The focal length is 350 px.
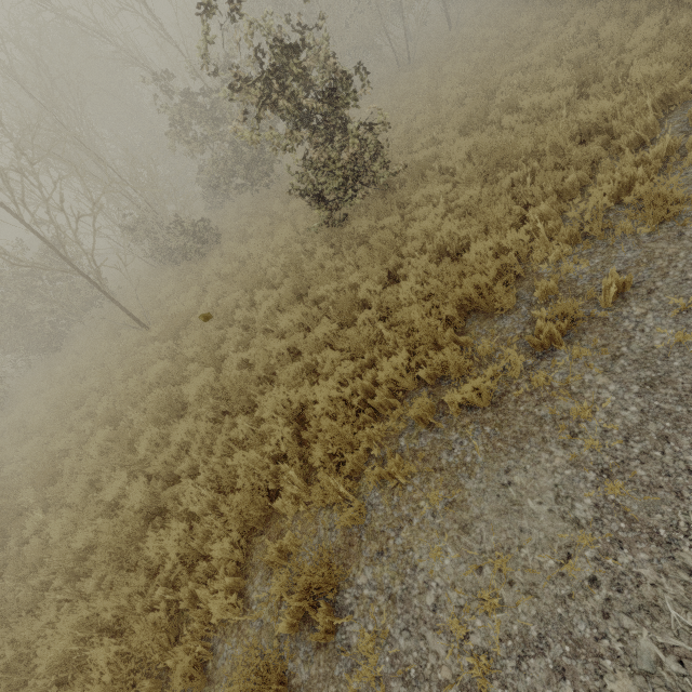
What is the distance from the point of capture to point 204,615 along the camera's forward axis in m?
3.96

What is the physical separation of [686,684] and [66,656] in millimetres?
6303

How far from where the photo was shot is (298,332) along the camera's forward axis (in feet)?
23.8

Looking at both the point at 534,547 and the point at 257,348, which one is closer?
the point at 534,547

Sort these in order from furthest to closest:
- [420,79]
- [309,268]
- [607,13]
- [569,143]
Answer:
[420,79]
[607,13]
[309,268]
[569,143]

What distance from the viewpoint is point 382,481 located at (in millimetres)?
4062

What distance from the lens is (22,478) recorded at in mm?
9312

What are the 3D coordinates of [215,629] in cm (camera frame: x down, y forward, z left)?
(323, 394, 148)

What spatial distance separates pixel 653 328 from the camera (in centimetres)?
362

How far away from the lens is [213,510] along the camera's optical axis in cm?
514

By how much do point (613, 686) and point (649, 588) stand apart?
26.4 inches

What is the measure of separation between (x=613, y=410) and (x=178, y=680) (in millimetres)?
4935

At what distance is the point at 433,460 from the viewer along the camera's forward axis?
3916 millimetres

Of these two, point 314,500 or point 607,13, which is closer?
point 314,500

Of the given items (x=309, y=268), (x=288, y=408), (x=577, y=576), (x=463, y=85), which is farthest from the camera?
(x=463, y=85)

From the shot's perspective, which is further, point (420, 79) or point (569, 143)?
point (420, 79)

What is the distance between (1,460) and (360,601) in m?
14.0

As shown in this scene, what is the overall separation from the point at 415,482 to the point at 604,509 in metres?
1.69

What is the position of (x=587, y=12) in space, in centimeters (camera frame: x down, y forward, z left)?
(-1018, 1055, -737)

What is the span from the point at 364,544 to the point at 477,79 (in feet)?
47.8

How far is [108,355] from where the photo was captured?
12.7 metres

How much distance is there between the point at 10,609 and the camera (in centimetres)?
585

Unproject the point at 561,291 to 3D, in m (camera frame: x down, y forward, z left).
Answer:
(-0.71, 4.53, -2.82)
